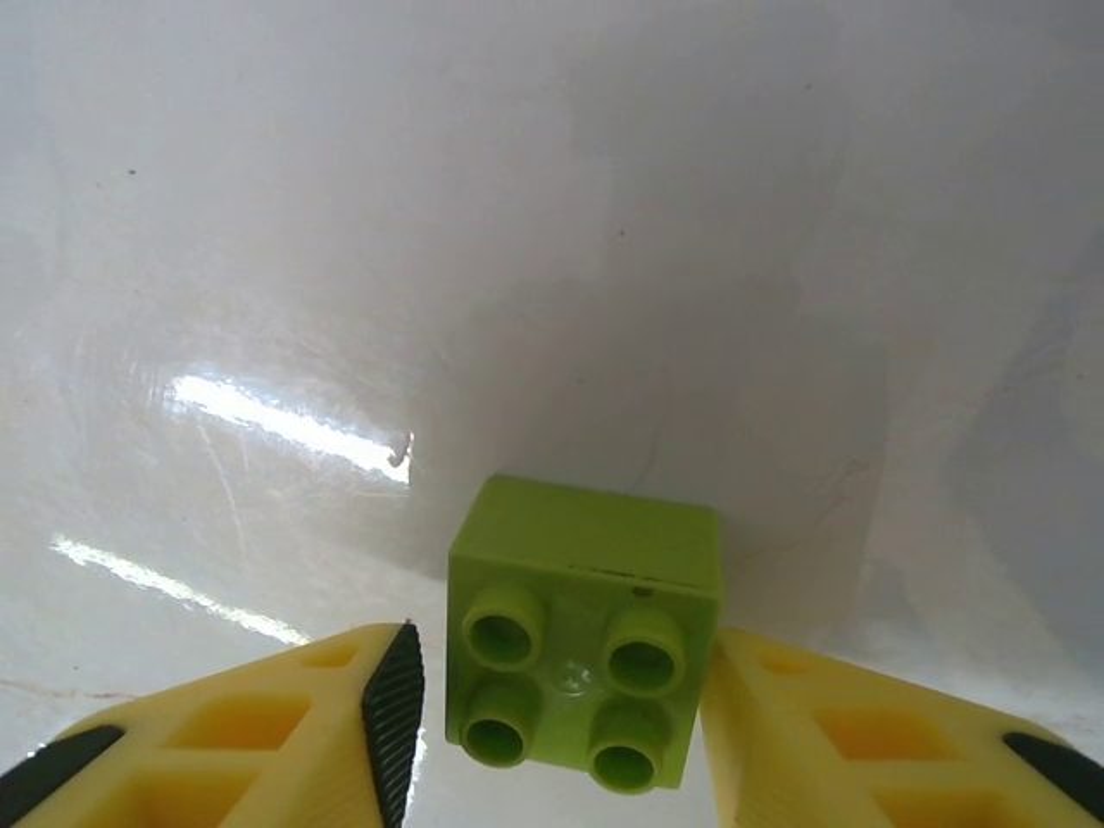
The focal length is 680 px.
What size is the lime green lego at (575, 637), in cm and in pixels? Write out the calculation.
Actual size ≈ 3.6 cm
Edge pixels: (556, 763), (599, 493)
Size in pixels = sqrt((599 - 556)^2 + (763 - 493)^2) = 273 px
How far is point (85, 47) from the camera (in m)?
0.082
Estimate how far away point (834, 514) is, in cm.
8.8
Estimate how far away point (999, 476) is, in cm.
8.2
